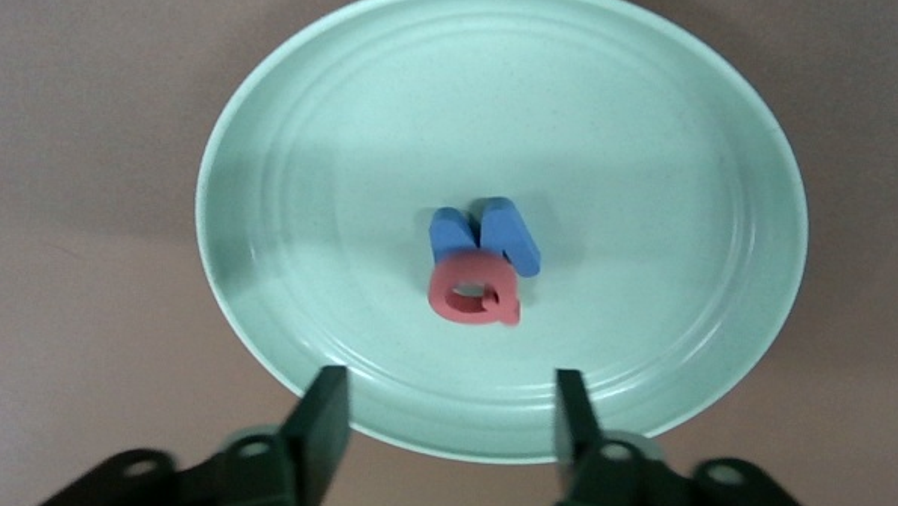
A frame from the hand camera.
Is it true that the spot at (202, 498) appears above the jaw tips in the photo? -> no
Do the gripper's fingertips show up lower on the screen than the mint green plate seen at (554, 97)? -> yes
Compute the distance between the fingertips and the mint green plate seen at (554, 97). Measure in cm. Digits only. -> 10.0
